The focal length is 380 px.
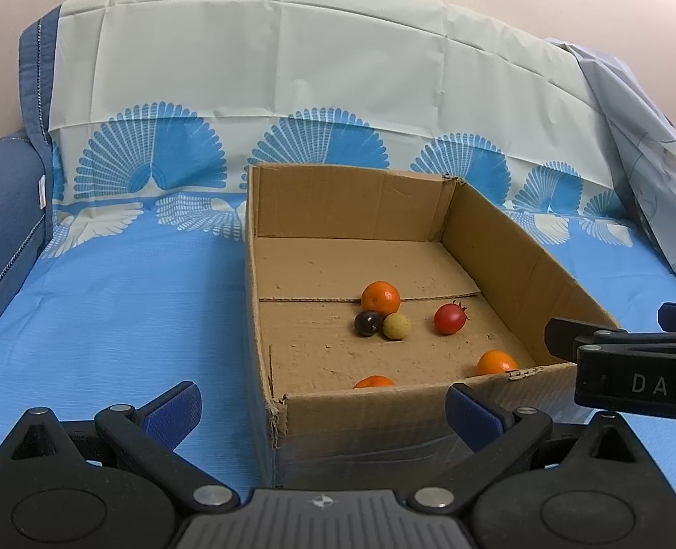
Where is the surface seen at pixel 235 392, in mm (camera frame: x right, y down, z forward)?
(-91, 105, 314)

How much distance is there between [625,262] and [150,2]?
108.0 cm

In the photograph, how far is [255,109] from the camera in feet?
1.896

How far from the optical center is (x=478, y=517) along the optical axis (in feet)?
0.165

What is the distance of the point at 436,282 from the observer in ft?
1.477

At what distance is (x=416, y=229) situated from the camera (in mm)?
524

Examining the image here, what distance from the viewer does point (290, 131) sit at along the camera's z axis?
1.990 feet

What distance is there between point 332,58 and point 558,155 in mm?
591

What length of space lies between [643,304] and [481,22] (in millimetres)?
653

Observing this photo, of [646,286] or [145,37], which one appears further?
[646,286]

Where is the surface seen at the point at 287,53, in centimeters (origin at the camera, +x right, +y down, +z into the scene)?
(-8.2, -37.7, 56.0)

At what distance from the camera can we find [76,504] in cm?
4.5

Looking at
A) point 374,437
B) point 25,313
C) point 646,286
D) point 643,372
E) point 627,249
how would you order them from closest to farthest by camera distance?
point 643,372 < point 374,437 < point 25,313 < point 646,286 < point 627,249

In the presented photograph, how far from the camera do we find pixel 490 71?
0.669 meters

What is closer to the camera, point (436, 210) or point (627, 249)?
point (436, 210)

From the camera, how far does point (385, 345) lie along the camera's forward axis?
0.354m

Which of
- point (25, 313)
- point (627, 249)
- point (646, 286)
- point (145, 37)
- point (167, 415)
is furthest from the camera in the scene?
point (627, 249)

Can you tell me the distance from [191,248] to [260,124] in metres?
0.247

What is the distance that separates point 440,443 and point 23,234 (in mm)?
582

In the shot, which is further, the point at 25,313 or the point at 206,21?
the point at 206,21

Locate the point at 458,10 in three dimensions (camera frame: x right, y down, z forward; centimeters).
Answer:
(25.0, -54.8, 60.8)

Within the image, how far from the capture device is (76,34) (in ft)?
1.406

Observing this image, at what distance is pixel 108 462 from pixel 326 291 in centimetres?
33.6
